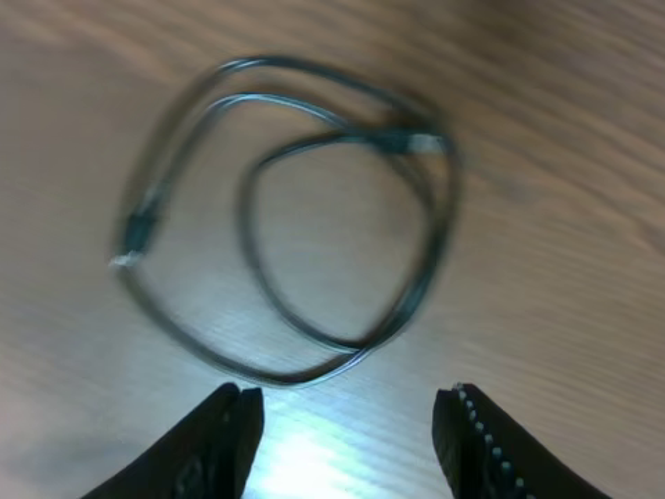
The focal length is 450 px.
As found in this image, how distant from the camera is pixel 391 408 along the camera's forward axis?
0.237 m

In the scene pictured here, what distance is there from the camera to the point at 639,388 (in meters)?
0.231

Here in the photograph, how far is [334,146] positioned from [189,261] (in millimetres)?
94

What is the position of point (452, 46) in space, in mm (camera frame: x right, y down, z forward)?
(59, -99, 217)

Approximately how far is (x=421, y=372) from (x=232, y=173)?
14.1 cm

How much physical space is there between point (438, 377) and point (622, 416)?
4.02 inches

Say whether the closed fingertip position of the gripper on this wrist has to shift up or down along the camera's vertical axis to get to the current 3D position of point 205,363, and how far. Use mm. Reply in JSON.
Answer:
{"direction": "down", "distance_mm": 26}

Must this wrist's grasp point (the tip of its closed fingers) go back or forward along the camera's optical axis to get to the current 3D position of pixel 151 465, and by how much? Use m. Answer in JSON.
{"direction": "back", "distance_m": 0.032}

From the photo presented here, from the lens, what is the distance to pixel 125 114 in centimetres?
22.6

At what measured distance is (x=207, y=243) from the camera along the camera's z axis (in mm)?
231

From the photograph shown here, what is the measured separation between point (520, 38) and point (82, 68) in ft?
0.707

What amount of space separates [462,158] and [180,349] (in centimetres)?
17.4

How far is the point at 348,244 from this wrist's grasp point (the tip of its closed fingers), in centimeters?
13.9

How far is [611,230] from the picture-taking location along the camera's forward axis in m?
0.223

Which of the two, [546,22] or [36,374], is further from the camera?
[36,374]

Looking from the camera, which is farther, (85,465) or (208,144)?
(85,465)

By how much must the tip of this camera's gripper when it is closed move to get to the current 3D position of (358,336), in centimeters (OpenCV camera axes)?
(1.1, 1.1, 13.8)

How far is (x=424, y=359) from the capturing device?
233 mm

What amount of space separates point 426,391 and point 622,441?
11.1 cm

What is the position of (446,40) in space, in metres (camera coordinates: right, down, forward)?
(0.056, -0.102, 0.217)

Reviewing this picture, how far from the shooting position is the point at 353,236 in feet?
0.749

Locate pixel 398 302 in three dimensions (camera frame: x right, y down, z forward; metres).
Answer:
(0.034, 0.027, 0.230)

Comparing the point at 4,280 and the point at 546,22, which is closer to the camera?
the point at 546,22

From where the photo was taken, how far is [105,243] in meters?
0.233

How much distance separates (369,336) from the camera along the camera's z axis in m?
0.233
